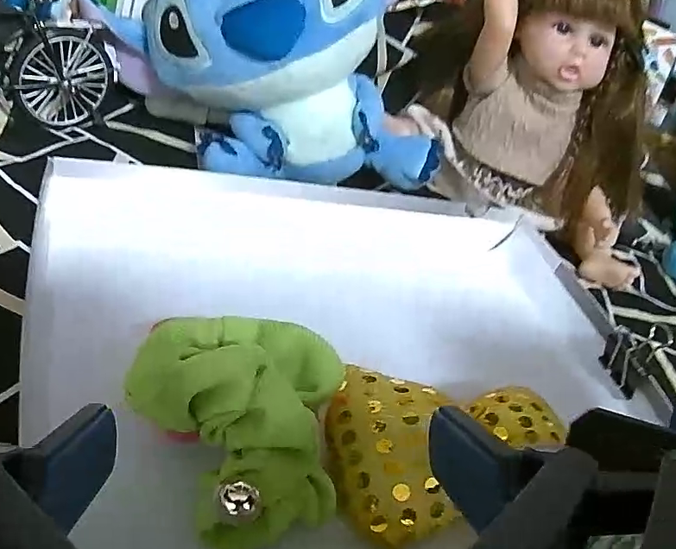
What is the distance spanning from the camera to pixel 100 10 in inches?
15.10

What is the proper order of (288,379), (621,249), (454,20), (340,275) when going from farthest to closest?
(621,249), (454,20), (340,275), (288,379)

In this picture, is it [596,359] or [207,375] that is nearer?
[207,375]

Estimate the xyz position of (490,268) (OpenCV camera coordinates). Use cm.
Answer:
(9.9, -0.3, 41.1)

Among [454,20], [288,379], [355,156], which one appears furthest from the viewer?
[454,20]

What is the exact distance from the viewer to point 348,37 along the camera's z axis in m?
0.366

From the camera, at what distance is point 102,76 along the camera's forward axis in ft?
1.331

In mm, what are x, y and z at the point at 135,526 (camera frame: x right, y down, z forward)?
(-65, 84, 194)

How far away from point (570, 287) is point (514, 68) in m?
0.170

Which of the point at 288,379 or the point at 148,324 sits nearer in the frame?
the point at 288,379

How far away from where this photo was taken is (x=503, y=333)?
36.1 cm

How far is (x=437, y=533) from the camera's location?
218mm

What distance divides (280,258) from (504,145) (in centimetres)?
21.7

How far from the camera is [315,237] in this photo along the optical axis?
36.8cm

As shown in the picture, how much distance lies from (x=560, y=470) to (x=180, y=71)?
34.1 cm

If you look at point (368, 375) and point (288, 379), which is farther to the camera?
point (368, 375)

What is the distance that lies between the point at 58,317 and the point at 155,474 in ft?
0.293

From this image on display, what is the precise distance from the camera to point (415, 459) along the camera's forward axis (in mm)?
228

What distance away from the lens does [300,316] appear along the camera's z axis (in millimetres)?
314

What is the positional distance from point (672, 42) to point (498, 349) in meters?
0.416

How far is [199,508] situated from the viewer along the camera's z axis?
0.191 metres

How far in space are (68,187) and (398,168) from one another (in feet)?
0.694

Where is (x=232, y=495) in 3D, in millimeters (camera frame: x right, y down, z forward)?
(-30, 65, 179)
